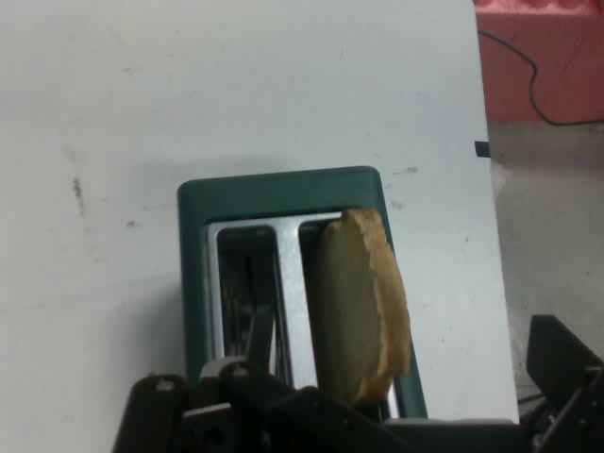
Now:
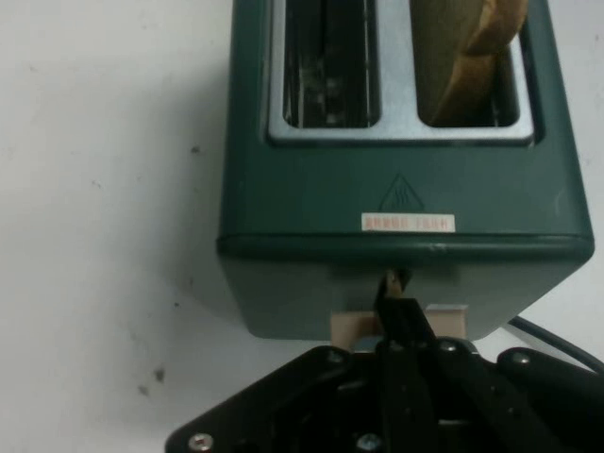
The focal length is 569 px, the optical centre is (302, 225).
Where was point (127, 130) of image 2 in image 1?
[96, 366]
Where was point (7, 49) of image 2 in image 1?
out of view
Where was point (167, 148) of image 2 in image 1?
[132, 379]
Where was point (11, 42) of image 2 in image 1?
out of view
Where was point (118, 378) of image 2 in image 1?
out of view
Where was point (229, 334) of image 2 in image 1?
out of view
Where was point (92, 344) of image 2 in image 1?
out of view
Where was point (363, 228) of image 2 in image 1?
out of view
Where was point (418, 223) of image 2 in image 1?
out of view
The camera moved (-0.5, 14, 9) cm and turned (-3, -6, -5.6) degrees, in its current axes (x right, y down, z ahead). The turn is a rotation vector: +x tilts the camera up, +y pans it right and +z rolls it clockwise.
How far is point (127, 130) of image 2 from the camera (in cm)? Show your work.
In image 1: (96, 366)
Lens distortion: small
Without the rotation = (96, 366) rotated by (3, 6, 5.6) degrees = (152, 314)
Disparity in y = 314 - 130 = 184 px
Pixels from centre = 314 - 225 = 89 px
Depth = (focal length * move down - pixels from centre * move ahead) / disparity = (569 * 14 - 89 * 9) / 184 = (7966 - 801) / 184 = 7165 / 184 = 38.9 cm
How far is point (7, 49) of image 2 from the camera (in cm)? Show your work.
In image 1: out of view, so can't triangulate
Depth ≈ 41.7 cm
